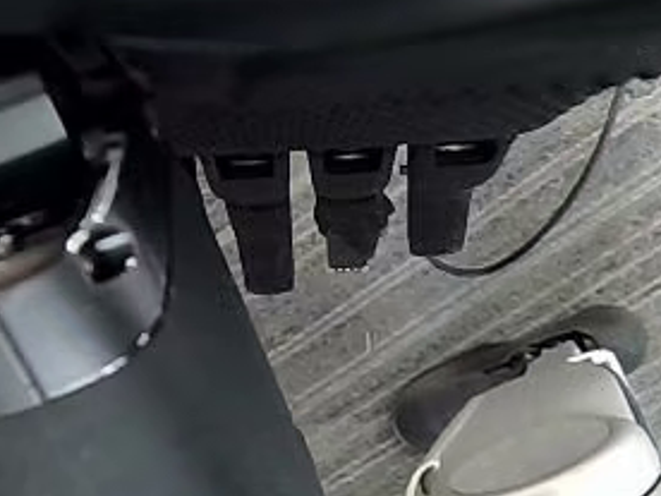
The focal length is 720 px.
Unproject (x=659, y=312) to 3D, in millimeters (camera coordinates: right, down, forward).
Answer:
(244, 51, 566)

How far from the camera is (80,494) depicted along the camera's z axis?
0.059 metres

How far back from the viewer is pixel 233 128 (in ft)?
0.219

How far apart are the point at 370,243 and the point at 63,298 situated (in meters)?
0.111

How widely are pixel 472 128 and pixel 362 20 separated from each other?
2.5cm

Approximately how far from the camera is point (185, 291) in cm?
6.3

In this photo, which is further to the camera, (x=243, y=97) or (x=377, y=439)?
(x=377, y=439)

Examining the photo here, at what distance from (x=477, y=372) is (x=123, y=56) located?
0.541 meters

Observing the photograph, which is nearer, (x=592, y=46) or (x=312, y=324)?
(x=592, y=46)

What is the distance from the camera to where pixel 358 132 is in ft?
0.235

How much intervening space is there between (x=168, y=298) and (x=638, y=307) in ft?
1.852

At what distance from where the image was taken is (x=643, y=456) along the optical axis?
0.906ft

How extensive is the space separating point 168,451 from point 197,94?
0.102 ft

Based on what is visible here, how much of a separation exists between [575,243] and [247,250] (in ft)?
1.536

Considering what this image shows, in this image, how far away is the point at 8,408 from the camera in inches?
2.14

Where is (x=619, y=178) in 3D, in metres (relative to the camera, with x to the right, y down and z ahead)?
(0.212, -0.049, 0.573)

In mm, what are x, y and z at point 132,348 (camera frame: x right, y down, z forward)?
(-17, 8, 58)

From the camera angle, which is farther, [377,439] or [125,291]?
[377,439]

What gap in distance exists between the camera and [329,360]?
1.978 feet

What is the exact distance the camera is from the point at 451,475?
330mm

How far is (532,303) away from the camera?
580mm
